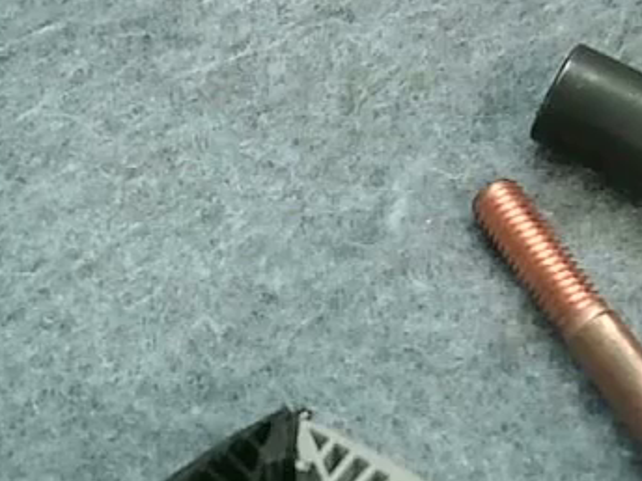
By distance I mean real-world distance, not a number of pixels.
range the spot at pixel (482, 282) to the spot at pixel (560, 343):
1.7 cm
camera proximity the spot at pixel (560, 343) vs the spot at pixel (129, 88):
The spot at pixel (560, 343)
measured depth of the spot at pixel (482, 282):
14.8 cm
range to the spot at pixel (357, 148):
15.9 cm
